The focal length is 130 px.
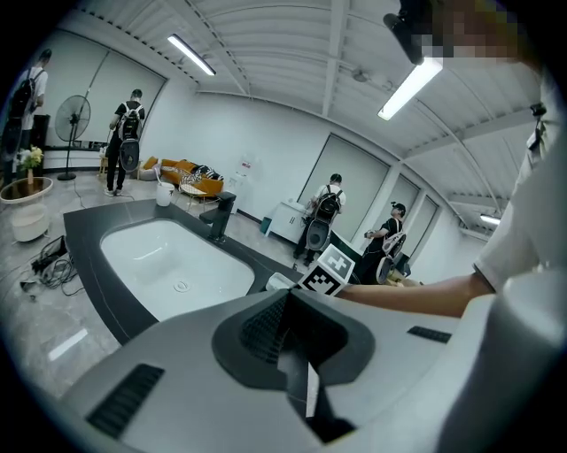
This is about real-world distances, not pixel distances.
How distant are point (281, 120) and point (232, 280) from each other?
3365mm

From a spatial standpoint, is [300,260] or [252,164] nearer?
[300,260]

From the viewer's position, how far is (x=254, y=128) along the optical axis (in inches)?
105.46

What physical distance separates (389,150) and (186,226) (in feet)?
11.36

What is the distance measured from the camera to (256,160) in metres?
2.85

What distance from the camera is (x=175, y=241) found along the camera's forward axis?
429 mm

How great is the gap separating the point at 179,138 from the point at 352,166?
4745 mm

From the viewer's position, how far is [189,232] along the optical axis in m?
0.45

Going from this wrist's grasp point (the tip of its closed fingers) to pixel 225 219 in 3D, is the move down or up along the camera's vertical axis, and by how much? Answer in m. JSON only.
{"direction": "up", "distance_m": 0.072}

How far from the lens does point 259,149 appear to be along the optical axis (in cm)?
278.5

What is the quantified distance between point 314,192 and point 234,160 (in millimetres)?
2050

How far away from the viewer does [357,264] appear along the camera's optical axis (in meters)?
2.24

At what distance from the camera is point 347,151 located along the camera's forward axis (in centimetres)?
263.1

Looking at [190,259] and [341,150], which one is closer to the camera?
[190,259]

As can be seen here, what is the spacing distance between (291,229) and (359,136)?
2.57 meters

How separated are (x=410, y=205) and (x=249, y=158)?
396.2 centimetres

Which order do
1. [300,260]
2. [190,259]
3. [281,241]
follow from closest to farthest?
[190,259]
[300,260]
[281,241]

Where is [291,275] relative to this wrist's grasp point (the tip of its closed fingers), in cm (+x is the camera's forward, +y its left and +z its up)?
(38.0, -1.0, -14.0)

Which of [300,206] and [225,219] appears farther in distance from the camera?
[300,206]

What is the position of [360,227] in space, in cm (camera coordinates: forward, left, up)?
(290.6, -172.7, -6.8)

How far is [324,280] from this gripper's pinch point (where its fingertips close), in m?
0.13

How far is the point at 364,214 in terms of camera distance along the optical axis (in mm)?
2887

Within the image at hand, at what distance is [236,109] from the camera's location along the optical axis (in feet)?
8.52

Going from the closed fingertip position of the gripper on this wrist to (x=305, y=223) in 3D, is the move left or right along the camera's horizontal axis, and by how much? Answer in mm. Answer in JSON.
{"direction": "right", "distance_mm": 339}

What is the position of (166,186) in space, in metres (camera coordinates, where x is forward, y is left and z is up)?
(0.452, 0.520, 0.168)

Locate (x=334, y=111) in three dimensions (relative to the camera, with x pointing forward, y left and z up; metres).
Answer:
(2.170, -0.987, 2.350)

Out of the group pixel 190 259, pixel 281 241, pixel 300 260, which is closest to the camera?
pixel 190 259
